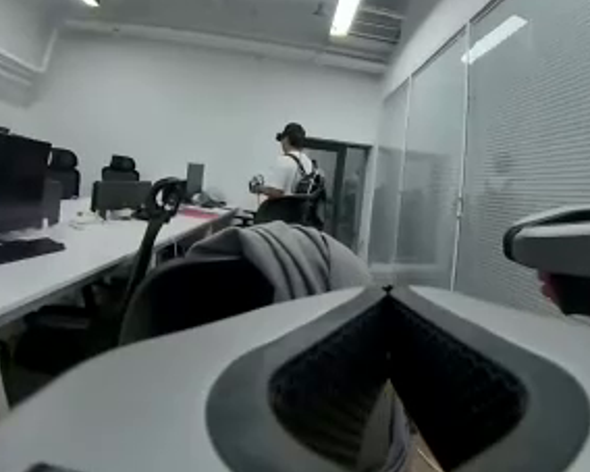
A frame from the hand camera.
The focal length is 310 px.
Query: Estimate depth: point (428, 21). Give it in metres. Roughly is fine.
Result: 2.4
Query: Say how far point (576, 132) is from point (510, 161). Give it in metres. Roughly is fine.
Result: 0.5
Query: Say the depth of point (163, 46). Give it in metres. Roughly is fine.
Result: 4.3
